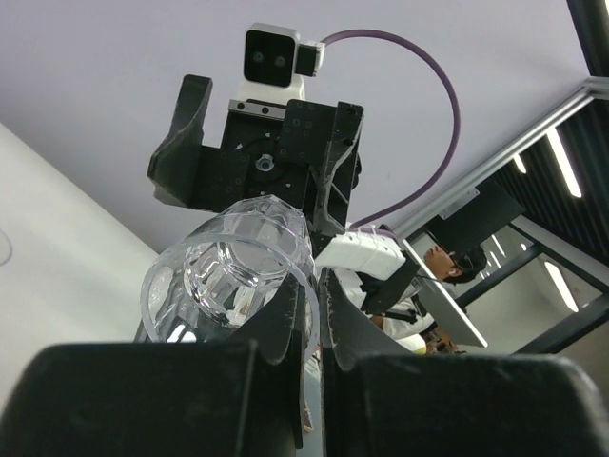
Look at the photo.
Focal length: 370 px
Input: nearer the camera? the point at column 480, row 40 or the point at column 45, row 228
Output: The point at column 45, row 228
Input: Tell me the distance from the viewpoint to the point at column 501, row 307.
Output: 4250 mm
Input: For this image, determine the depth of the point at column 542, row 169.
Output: 3808 mm
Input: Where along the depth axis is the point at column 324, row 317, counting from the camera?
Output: 94 mm
